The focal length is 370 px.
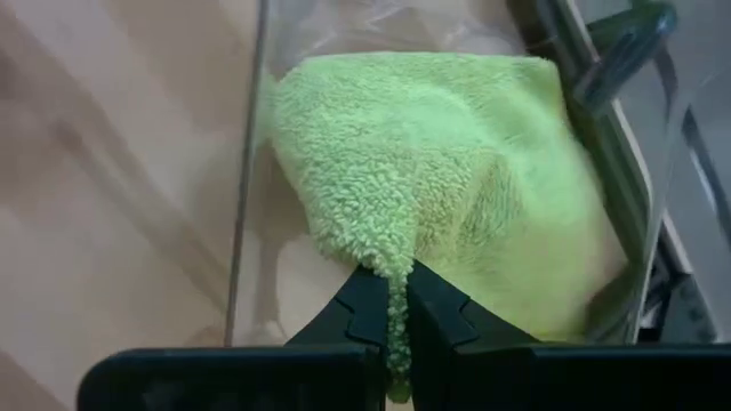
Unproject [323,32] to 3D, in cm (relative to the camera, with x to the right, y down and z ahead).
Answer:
(-2.0, -8.8, 18.8)

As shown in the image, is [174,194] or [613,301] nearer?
[174,194]

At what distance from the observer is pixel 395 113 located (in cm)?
13.8

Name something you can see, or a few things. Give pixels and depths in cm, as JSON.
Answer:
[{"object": "lime green towel", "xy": [458, 171], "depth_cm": 13.4}]

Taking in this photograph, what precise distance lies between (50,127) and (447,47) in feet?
0.651

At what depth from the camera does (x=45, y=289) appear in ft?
0.561

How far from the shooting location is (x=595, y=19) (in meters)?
0.221

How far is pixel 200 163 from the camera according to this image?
7.16 inches

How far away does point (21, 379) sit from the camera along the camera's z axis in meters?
0.173

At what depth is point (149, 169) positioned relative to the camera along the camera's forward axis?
0.176 meters

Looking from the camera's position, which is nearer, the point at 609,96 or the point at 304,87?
the point at 304,87

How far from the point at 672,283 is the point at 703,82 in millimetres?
145

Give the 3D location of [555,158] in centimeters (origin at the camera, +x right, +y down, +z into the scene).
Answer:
(10.1, -2.4, 19.3)

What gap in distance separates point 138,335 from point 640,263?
31.3 centimetres

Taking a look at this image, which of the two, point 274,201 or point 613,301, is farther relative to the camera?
point 613,301

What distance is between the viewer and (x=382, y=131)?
12.8 cm

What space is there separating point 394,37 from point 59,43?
15.5 cm

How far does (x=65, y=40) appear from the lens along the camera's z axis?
16.1 centimetres
